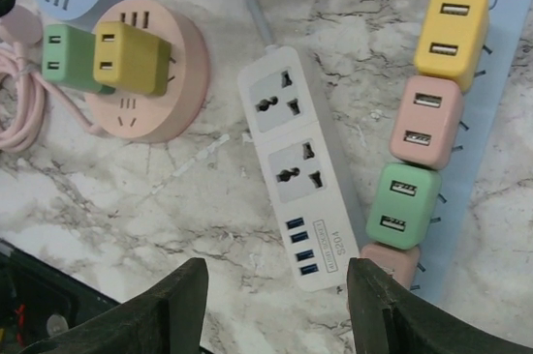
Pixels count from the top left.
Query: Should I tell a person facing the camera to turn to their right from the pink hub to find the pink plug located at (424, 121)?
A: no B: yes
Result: A
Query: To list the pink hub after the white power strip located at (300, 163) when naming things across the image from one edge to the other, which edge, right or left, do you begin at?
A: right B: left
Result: A
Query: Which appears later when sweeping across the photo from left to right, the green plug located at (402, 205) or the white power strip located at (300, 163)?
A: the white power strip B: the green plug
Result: B
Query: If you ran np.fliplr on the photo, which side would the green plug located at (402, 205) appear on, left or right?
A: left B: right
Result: A
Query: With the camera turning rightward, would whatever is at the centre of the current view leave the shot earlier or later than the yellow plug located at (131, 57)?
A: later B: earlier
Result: A
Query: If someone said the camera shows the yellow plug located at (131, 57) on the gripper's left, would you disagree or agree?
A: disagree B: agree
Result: B
